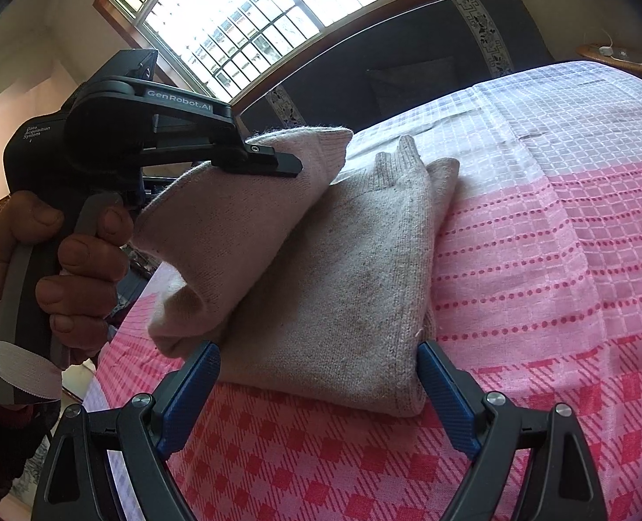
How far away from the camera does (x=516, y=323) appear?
101 millimetres

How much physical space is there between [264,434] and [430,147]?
30.6 centimetres

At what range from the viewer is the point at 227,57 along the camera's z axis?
136.5 centimetres

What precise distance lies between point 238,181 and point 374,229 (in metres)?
0.090

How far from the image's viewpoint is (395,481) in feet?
0.277

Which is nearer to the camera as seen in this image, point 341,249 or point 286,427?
point 286,427

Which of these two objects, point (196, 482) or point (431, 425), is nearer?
point (431, 425)

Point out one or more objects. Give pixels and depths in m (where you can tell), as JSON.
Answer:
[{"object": "sweater", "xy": [341, 287], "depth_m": 0.156}, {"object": "large window", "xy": [252, 17]}, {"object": "tablecloth", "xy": [561, 255]}]

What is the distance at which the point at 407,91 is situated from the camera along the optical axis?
0.860 meters

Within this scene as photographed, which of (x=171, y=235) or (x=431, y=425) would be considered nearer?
(x=431, y=425)

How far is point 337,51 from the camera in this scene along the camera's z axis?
91.9 cm

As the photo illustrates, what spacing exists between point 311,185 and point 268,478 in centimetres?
19.8

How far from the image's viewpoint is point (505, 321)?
4.15 inches

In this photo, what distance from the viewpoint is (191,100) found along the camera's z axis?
0.102 meters

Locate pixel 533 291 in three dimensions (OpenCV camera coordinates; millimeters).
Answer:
(107, 14, 104)

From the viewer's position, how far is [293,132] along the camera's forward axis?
0.596 ft

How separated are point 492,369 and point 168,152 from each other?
181 mm

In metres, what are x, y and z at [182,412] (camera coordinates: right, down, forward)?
(-0.044, 0.048, 0.068)
